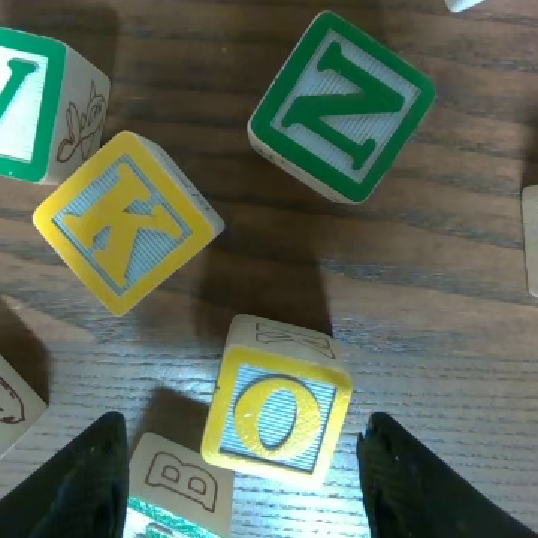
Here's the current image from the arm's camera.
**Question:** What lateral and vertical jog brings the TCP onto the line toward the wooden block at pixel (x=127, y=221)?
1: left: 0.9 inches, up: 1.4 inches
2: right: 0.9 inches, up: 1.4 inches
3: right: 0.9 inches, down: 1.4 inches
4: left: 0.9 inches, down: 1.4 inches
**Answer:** 1: left: 0.9 inches, up: 1.4 inches

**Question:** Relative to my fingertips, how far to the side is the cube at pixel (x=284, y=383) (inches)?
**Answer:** Right: 0.4 inches.

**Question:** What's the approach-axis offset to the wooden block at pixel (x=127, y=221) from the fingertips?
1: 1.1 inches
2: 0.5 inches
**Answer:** 1: 1.1 inches

